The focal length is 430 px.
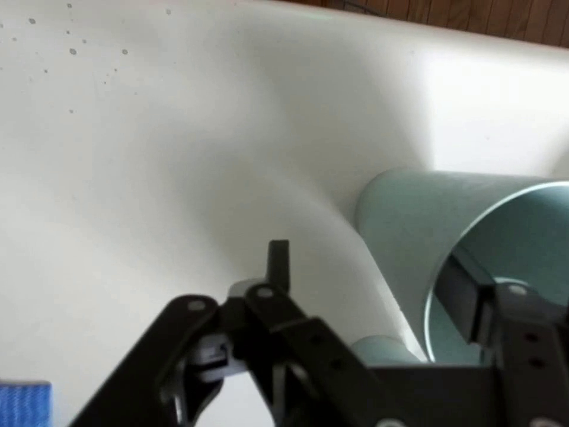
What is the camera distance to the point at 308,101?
0.25 m

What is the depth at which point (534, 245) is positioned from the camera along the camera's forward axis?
200 millimetres

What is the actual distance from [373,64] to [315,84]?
1.38 inches

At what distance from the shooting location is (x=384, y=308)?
28.6 centimetres

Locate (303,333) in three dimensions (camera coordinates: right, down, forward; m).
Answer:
(0.004, 0.027, 0.097)

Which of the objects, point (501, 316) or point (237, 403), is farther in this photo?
point (237, 403)

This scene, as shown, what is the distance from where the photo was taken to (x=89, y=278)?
252 millimetres

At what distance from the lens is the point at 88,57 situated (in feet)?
0.74

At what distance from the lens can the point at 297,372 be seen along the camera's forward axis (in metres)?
0.09

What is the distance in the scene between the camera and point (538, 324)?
100 mm

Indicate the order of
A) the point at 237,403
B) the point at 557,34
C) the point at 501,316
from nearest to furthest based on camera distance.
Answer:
the point at 501,316
the point at 237,403
the point at 557,34

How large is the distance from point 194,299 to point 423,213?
10.7 centimetres

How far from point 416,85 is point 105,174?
0.18m

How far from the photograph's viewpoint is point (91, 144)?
0.772 ft

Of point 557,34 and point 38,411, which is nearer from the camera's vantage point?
point 38,411

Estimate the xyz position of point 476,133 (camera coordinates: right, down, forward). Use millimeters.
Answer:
(117, -48, 265)

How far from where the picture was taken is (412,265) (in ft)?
0.55

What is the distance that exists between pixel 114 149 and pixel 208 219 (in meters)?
0.06

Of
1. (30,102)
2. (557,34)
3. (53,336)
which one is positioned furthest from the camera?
(557,34)

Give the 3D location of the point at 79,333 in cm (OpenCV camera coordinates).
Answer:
(-12.3, 7.2, 25.9)

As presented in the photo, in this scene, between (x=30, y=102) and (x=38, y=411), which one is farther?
(x=38, y=411)

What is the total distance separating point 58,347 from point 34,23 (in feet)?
0.59

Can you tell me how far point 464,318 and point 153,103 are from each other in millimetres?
186
